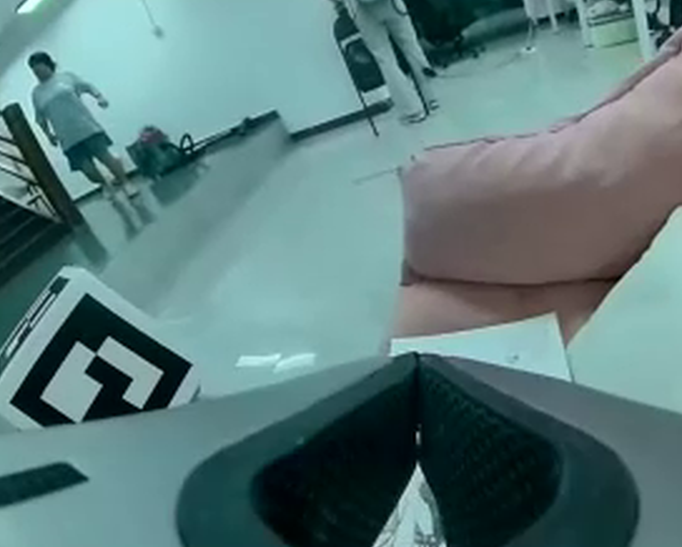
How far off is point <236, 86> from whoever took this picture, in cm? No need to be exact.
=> Maybe 323 cm.
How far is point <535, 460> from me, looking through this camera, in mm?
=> It's roughly 67 mm from the lens.
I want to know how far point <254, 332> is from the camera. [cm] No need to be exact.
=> Depth: 149 cm.
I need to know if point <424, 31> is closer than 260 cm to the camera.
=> No.
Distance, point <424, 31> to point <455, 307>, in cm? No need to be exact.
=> They're about 429 cm apart.
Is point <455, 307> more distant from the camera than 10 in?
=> Yes.
